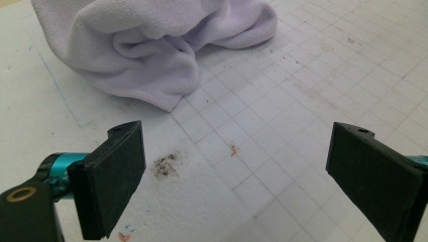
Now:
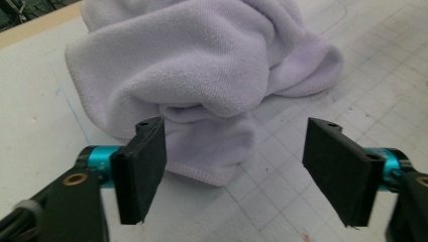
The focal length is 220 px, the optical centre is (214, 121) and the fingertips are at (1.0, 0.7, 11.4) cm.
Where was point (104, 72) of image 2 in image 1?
[65, 10]
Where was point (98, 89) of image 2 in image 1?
[60, 25]
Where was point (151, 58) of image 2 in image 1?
out of view
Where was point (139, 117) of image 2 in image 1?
[94, 47]
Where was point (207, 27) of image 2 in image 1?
out of view
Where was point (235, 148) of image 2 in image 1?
[178, 79]
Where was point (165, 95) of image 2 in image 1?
[110, 20]
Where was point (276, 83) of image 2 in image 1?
[215, 30]
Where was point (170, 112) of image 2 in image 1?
[122, 48]
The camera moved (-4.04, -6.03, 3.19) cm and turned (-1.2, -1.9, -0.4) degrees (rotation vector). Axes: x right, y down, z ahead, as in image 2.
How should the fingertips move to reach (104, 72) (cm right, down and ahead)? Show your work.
Match in image 1: (65, 10)
Lens distortion: small
With the camera's turn undone = (65, 10) rotated by (1.2, 1.9, 0.4) degrees = (75, 6)
Disparity in y = 6 − 72 = -66 px
Pixels from centre = 6 − 121 = -115 px
Depth = (focal length × move down − pixels from centre × move ahead) ÷ disparity = (220 × (-6.03) − (-115) × 3.19) ÷ (-66) = (-1326.6 − (-366.85)) ÷ (-66) = -959.75 ÷ (-66) = 14.5 cm
Right of the camera = (x − centre x) × depth ÷ focal length = (104 − 214) × 14.5 ÷ 220 = -7.2 cm
Down from the camera = (y − centre y) × depth ÷ focal length = (72 − 121) × 14.5 ÷ 220 = -3.2 cm
From the fingertips = (right, down, depth) − fingertips = (-7.2, -3.2, 14.5) − (1.0, 0.7, 11.4) = (-8.2, -3.9, 3.1) cm
Is that point where the fingertips would close? no
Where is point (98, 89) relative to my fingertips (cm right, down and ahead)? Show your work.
Match in image 1: (60, 25)
Lens distortion: small
With the camera's turn undone = (60, 25) rotated by (1.2, 1.9, 0.4) degrees = (70, 21)
Disparity in y = 21 − 89 = -68 px
Pixels from centre = 21 − 121 = -100 px
Depth = (focal length × move down − pixels from centre × move ahead) ÷ disparity = (220 × (-6.03) − (-100) × 3.19) ÷ (-68) = (-1326.6 − (-319)) ÷ (-68) = -1007.6 ÷ (-68) = 14.8 cm
Right of the camera = (x − centre x) × depth ÷ focal length = (98 − 214) × 14.8 ÷ 220 = -7.8 cm
Down from the camera = (y − centre y) × depth ÷ focal length = (89 − 121) × 14.8 ÷ 220 = -2.2 cm
From the fingertips = (right, down, depth) − fingertips = (-7.8, -2.2, 14.8) − (1.0, 0.7, 11.4) = (-8.8, -2.9, 3.4) cm
Is that point where the fingertips would close? no
